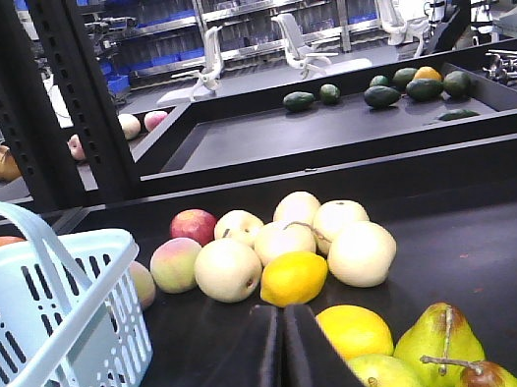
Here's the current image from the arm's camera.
How far left or right of the fingertips is the basket at column 59, row 351? Reply in plain English. Maybe 15.7 cm left.
In the camera's picture, would you move the gripper up or down to point at the basket at column 59, row 351? Reply in plain English. It has to go down to point at the basket at column 59, row 351.
How far away along the pointing direction is the basket at column 59, row 351 from the gripper fingertips? Reply in plain English. 20.0 cm in the pointing direction.
